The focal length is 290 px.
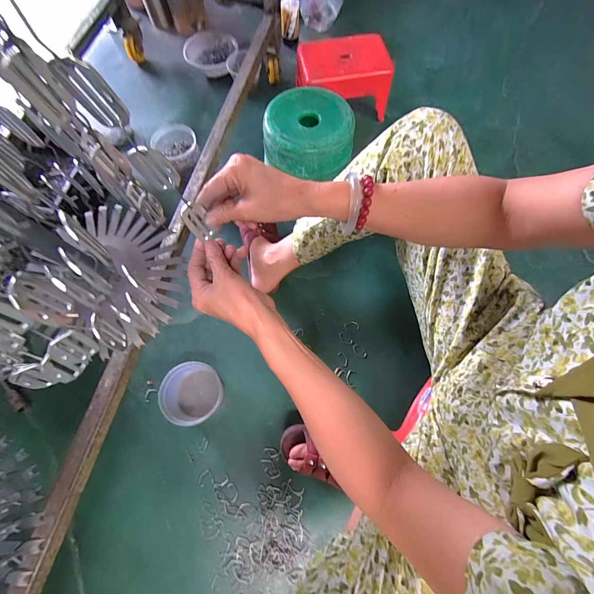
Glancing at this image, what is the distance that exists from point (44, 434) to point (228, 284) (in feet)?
1.826

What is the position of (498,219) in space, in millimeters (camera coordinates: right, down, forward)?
(209, -81, 301)

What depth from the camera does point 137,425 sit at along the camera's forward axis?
1.985ft

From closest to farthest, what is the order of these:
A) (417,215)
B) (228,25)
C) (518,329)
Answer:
(417,215) < (518,329) < (228,25)

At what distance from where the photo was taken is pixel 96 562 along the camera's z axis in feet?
1.749

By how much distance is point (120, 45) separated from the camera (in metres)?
0.981

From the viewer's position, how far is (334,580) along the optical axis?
11.48 inches

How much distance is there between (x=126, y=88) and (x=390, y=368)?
1125 millimetres

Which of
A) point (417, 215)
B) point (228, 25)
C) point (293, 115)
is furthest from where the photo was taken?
point (228, 25)

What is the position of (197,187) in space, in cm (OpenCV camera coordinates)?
(-20.6, -22.8, 60.1)

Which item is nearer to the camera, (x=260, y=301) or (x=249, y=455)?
(x=260, y=301)

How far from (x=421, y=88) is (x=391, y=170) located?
2.580ft

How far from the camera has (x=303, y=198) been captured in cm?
28.6

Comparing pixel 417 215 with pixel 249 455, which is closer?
pixel 417 215

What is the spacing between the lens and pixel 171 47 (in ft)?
3.223

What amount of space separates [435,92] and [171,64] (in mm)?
886

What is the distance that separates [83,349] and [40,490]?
165mm

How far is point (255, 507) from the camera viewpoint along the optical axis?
0.551 metres

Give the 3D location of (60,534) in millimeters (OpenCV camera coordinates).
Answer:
(-339, 341, 416)

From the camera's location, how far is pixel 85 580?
20.64 inches

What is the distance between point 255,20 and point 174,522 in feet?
4.962

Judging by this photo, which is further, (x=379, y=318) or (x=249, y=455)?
(x=379, y=318)

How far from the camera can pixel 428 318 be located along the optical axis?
46.3cm
